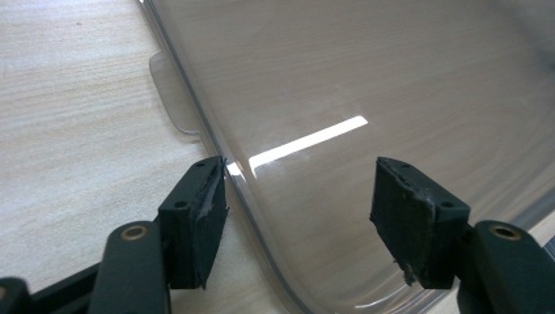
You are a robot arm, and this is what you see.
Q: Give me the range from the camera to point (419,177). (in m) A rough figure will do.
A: Roughly 0.08 meters
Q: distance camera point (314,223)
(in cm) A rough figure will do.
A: Roughly 11 centimeters
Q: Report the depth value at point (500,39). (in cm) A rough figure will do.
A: Roughly 24 centimeters
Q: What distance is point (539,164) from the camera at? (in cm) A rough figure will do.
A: Roughly 19 centimeters
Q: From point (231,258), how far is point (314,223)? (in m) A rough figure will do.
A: Roughly 0.03 meters
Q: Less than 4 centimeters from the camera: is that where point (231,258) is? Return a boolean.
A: False
